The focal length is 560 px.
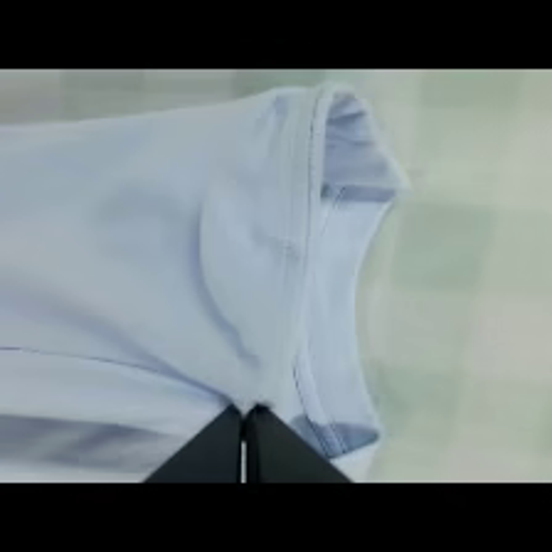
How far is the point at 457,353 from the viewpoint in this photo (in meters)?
0.271

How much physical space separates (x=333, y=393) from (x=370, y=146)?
0.119 m

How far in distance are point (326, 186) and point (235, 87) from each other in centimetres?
6.0

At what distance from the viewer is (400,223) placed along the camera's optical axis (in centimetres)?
26.0

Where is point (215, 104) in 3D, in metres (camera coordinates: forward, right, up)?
(0.256, -0.011, 0.092)

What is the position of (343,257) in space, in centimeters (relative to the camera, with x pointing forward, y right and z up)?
(26.6, 4.9, 2.3)

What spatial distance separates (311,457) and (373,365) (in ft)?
0.466

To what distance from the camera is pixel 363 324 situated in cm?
27.5

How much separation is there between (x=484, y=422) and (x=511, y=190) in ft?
0.369

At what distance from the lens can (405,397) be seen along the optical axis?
0.282m

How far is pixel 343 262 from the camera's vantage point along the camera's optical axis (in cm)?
26.7

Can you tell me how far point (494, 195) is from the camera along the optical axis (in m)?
0.251

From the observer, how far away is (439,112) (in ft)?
0.802

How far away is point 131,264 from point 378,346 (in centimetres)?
12.6

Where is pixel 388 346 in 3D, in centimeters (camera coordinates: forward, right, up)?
(27.5, 7.2, -1.9)

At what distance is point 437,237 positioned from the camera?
259mm

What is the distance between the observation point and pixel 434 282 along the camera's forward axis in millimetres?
264

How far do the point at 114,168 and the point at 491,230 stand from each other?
173 mm
